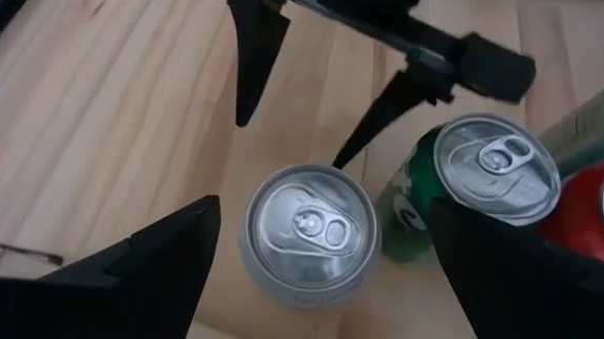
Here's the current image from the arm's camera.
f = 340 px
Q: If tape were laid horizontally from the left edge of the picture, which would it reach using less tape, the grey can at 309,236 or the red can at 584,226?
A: the grey can
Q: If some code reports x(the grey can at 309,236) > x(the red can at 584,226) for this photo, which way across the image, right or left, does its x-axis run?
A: left
